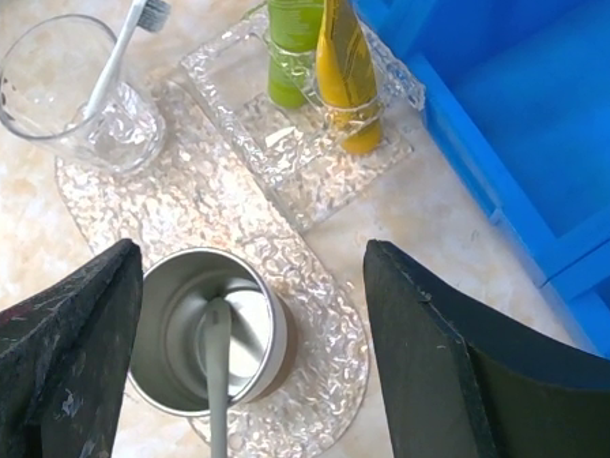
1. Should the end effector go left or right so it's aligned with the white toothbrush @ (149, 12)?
left
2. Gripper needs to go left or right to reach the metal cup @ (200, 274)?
left
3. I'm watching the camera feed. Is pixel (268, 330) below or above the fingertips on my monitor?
below
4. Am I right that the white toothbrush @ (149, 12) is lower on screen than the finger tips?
no
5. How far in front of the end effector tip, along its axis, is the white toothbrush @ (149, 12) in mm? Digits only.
146
